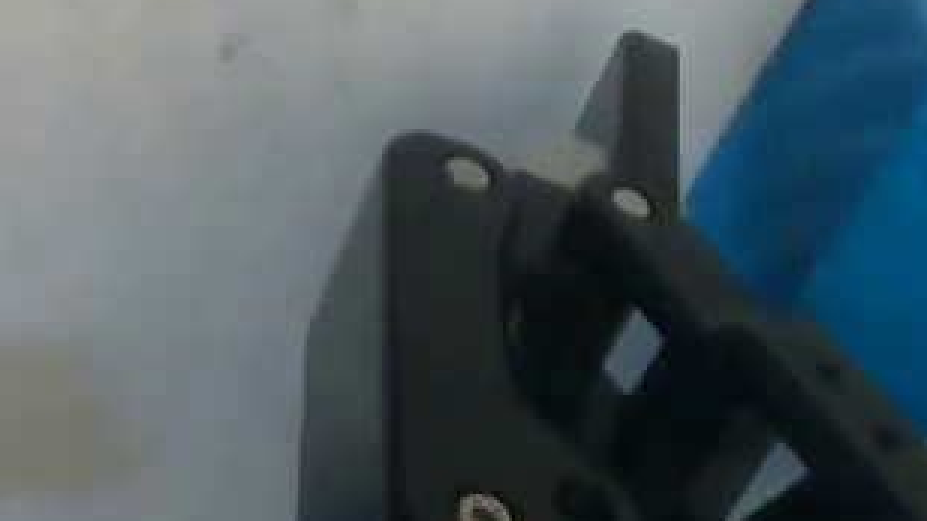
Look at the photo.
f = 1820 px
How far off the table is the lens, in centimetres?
Around 23.1 cm
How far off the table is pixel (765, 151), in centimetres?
Around 1.7 cm
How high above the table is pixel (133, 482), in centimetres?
Around 0.0 cm
